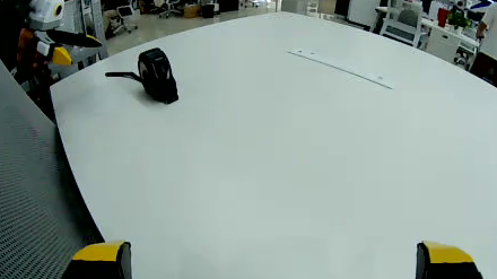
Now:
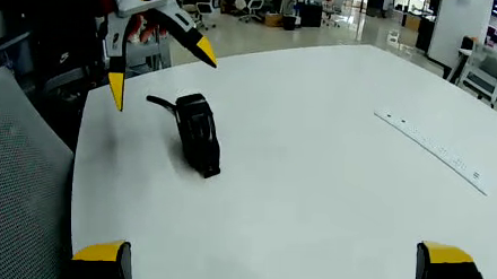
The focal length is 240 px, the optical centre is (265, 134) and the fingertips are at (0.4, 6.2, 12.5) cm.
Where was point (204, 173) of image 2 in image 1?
[165, 101]
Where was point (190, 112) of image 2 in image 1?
[152, 57]
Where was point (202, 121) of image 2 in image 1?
[163, 61]
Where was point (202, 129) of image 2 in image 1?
[163, 67]
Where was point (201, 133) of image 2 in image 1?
[163, 70]
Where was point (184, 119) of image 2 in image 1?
[148, 63]
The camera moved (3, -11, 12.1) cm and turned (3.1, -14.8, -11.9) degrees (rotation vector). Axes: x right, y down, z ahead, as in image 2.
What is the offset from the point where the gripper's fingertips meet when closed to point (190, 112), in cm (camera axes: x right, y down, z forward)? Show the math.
In image 1: (152, 57)
Lens distortion: too large to triangulate
Estimated depth ≈ 30.4 cm
Right of the camera ≈ -9.9 cm
Down from the camera ≈ -2.9 cm
Offset = (right, down, depth) - fingertips = (-9.9, -2.9, 30.4) - (0.4, 6.2, 12.5) = (-10.3, -9.1, 17.9) cm
Between the fingers? no
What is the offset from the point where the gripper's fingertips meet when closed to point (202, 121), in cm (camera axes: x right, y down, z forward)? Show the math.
In image 1: (163, 61)
Lens distortion: too large to triangulate
Estimated depth ≈ 30.7 cm
Right of the camera = (x - centre x) · depth / focal length = (202 - 265) · 30.7 / 240 = -8.1 cm
Down from the camera = (y - centre y) · depth / focal length = (121 - 134) · 30.7 / 240 = -1.7 cm
Offset = (right, down, depth) - fingertips = (-8.1, -1.7, 30.7) - (0.4, 6.2, 12.5) = (-8.5, -7.9, 18.2) cm
Between the fingers? no
